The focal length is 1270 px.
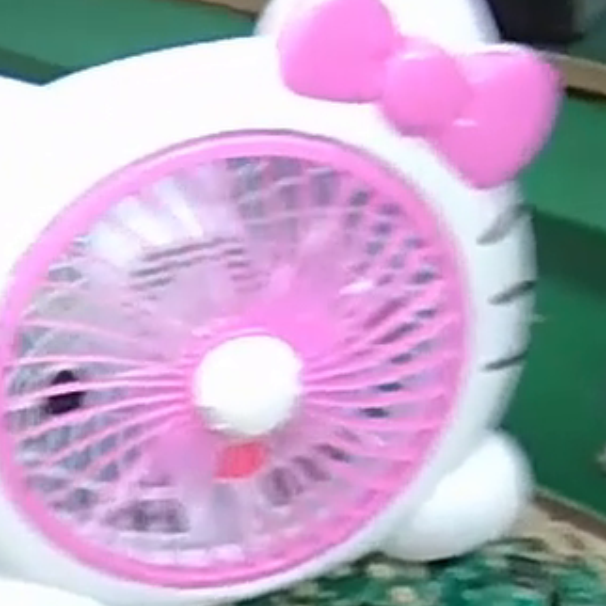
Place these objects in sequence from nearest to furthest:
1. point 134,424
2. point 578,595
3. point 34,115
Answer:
point 34,115 → point 134,424 → point 578,595

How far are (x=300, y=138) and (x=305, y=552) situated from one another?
176 mm

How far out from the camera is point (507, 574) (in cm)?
55.5

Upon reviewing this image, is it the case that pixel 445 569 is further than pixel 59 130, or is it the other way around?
pixel 445 569

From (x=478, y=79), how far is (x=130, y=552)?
0.737 ft

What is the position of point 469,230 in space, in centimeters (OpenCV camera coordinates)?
(6.4, -2.8, 49.9)

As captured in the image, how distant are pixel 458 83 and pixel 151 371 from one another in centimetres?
15.6

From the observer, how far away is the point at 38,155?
429mm

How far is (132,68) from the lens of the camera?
43.7cm

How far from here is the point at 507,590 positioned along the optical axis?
1.805 feet

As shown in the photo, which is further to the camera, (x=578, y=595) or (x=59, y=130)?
(x=578, y=595)

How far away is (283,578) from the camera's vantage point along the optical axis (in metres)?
0.526

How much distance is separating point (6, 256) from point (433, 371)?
0.177 meters

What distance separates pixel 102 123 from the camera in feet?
1.418

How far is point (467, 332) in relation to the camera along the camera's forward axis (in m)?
0.511

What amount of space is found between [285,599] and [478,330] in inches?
5.58

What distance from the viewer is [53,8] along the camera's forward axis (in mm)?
1210

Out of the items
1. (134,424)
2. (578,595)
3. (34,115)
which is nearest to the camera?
(34,115)

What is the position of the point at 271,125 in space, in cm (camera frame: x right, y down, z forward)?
(-1.1, -6.2, 44.0)

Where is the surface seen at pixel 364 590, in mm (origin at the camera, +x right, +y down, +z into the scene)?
(25, 119, 549)

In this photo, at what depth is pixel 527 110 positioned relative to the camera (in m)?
0.491

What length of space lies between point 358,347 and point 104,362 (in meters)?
0.098
